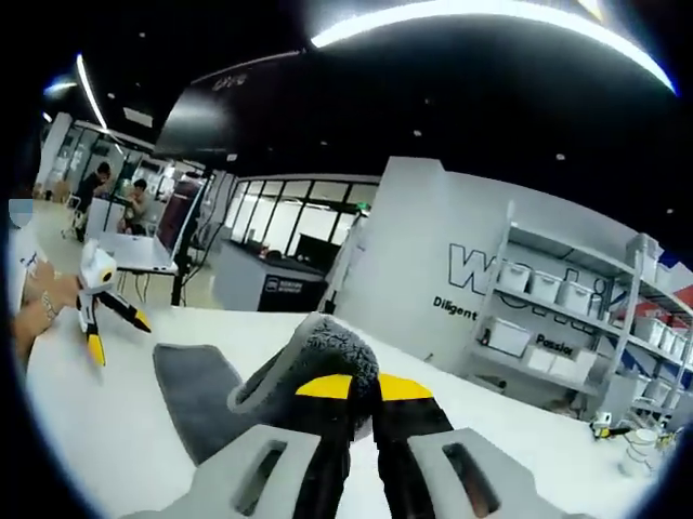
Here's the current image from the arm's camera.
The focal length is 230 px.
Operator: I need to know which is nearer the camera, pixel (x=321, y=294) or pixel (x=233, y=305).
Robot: pixel (x=233, y=305)
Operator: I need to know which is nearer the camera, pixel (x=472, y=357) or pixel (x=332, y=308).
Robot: pixel (x=472, y=357)
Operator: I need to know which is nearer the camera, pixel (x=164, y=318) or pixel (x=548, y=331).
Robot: pixel (x=164, y=318)
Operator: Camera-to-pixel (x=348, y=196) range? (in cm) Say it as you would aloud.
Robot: four hundred two centimetres
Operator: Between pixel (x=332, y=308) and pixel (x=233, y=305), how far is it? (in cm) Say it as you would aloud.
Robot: one hundred twenty-four centimetres
